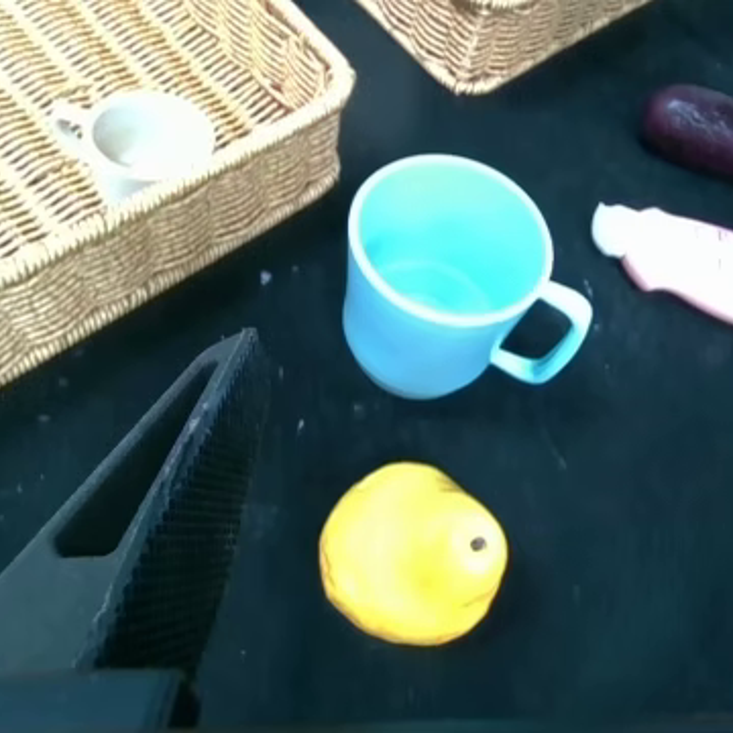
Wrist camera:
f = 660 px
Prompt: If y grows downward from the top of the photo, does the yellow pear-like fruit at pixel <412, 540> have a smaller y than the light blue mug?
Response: No.

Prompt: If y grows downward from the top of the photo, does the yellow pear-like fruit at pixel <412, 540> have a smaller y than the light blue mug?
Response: No.

